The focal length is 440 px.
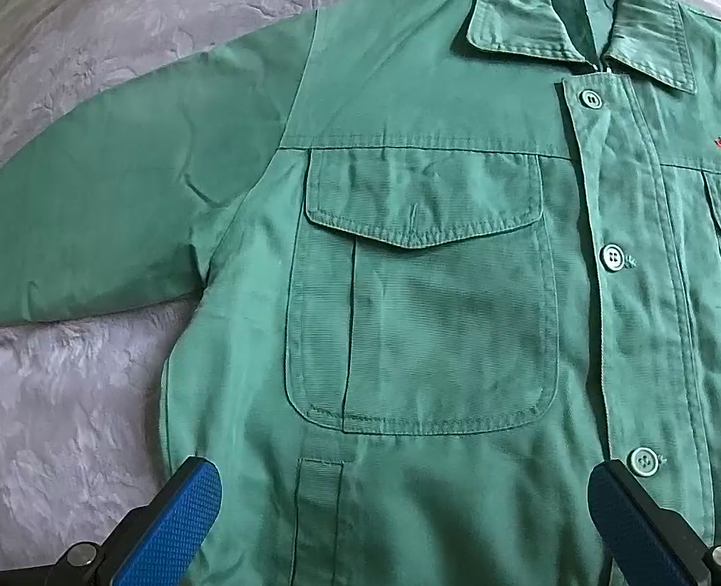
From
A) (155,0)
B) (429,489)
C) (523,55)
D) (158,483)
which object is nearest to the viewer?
(429,489)

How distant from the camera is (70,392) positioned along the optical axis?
9.70 inches

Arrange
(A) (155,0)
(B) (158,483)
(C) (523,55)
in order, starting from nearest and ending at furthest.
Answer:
1. (B) (158,483)
2. (C) (523,55)
3. (A) (155,0)

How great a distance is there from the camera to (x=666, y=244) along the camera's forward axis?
20.5cm

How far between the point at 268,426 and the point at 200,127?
8.46 inches

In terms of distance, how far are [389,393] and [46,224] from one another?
0.995 ft

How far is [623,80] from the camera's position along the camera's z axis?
0.795ft

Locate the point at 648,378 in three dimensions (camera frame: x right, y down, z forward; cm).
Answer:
(14.1, 4.0, 18.2)

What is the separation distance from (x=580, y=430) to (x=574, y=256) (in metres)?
0.091

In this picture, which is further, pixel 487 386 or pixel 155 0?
pixel 155 0

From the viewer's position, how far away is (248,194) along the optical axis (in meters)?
0.249

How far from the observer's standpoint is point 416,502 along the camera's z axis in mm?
178

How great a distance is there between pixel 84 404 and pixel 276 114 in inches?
8.87

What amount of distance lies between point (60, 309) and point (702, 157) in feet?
1.481

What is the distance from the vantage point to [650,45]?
0.247 m

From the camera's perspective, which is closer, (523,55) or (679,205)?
(679,205)

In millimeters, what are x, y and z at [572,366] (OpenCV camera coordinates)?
(101, 34, 193)

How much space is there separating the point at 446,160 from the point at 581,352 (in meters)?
0.130

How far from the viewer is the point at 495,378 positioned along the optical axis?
19.8 cm

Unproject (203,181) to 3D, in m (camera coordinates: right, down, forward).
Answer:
(-0.102, -0.073, 0.268)

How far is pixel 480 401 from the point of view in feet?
0.637

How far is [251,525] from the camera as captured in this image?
0.194 meters

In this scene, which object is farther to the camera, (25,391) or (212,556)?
(25,391)
